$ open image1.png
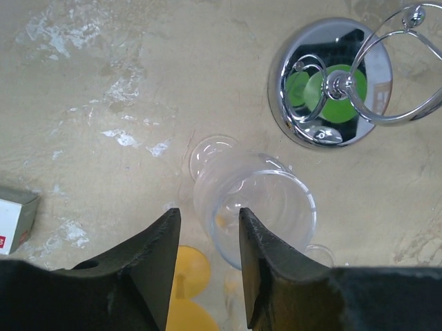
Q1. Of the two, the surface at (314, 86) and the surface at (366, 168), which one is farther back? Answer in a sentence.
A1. Between the surface at (314, 86) and the surface at (366, 168), the one lying at greater depth is the surface at (366, 168).

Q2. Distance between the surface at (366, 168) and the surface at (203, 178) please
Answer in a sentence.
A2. Measured point to point, the surface at (366, 168) and the surface at (203, 178) are 21.1 centimetres apart.

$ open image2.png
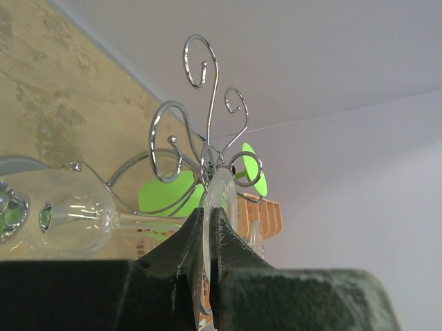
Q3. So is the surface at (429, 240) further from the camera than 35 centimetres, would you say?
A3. Yes.

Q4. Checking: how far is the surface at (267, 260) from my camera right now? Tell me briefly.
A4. The camera depth at the surface at (267, 260) is 84.2 centimetres.

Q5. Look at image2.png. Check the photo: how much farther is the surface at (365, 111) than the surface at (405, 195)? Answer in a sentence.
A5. From the camera, the surface at (365, 111) is more distant than the surface at (405, 195) by 11.6 centimetres.

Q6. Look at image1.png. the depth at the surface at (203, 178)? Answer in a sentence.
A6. The camera's distance to the surface at (203, 178) comes out to 30.6 centimetres.

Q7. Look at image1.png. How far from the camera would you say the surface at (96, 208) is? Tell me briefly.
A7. The depth of the surface at (96, 208) is 30.2 centimetres.

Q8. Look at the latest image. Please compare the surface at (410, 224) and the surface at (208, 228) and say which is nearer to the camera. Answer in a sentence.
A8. Looking at the surface at (410, 224) and the surface at (208, 228), the camera sits closer to the surface at (208, 228).

